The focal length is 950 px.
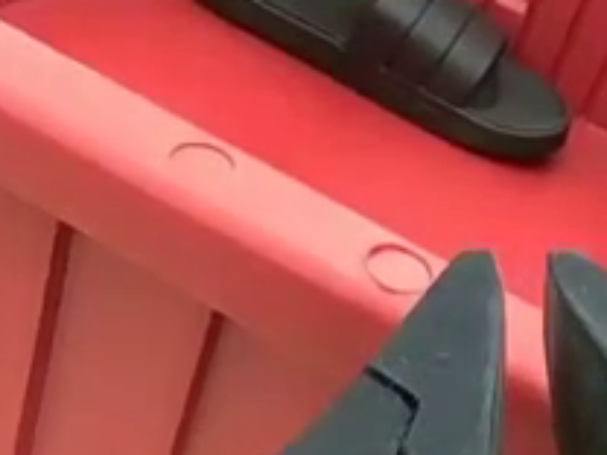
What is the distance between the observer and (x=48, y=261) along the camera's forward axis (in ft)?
0.480

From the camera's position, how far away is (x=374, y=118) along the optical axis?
0.530 m

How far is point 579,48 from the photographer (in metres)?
0.572

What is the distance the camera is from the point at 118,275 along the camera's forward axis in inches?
5.65

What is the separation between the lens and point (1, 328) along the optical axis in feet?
0.537

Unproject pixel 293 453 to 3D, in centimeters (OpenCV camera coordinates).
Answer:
(0.0, 1.4, 6.3)

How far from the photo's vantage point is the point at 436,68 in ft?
1.713

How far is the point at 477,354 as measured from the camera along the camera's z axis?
0.078 meters

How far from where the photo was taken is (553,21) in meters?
0.575

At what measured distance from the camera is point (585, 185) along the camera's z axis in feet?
1.750

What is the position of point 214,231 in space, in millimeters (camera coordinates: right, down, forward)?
(-11, 0, 120)
